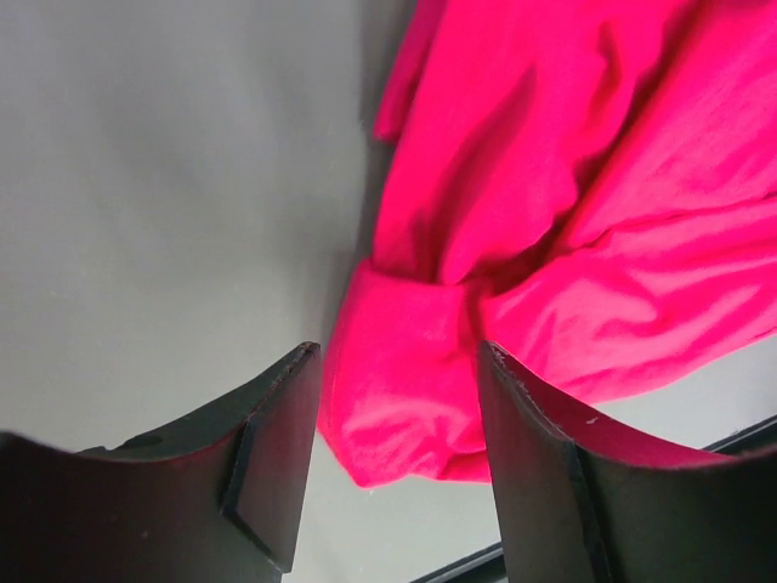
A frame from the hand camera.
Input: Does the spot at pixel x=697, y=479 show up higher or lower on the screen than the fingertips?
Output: lower
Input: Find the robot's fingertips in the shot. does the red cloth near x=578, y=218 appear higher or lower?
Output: higher
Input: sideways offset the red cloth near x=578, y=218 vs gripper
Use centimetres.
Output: 7.4 centimetres to the right
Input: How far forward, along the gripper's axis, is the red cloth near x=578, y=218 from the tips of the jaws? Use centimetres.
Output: approximately 6.8 centimetres
